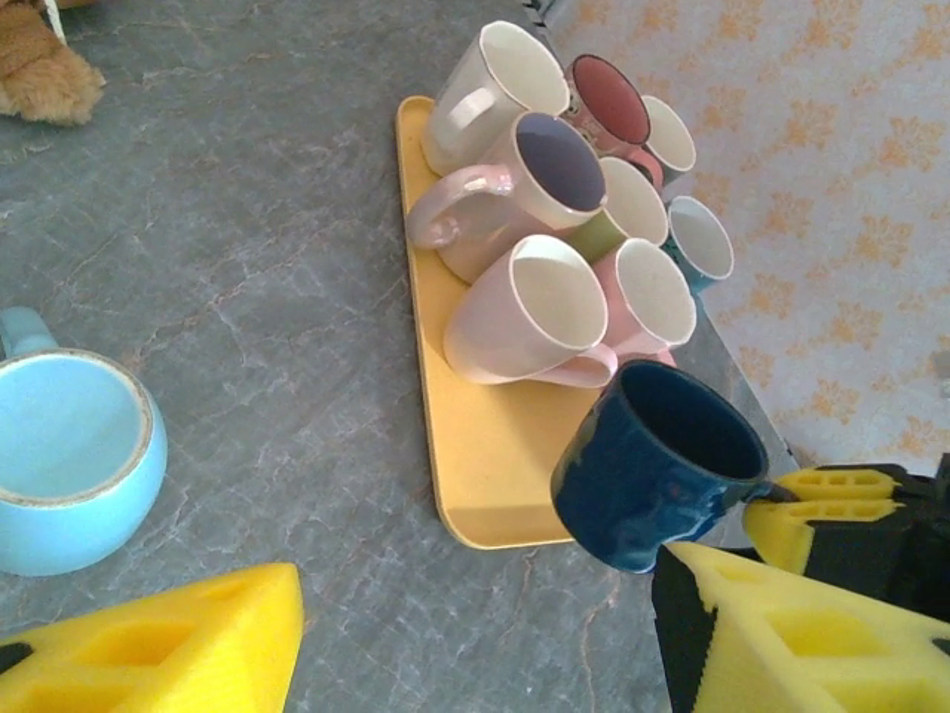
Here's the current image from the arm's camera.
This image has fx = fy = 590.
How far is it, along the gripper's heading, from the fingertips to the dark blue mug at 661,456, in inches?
~6 inches.
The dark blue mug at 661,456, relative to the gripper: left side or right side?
Right.
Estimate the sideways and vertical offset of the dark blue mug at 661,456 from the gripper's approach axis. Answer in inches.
Right 3 inches and down 3 inches.
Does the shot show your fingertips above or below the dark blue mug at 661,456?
Below.
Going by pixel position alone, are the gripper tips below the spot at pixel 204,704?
No.
